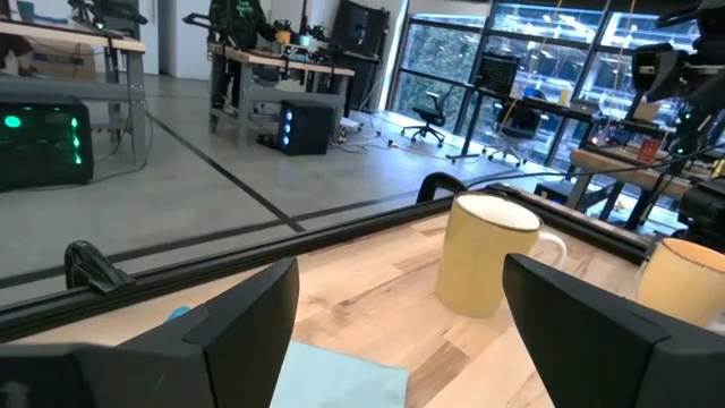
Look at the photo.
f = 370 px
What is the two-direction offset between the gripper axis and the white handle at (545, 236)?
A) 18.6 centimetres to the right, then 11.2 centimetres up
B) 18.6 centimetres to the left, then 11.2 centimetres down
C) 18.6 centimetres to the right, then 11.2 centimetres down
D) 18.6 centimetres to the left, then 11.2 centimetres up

C) 18.6 centimetres to the right, then 11.2 centimetres down

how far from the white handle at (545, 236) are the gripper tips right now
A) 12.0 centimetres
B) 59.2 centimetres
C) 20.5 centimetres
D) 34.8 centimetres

D) 34.8 centimetres

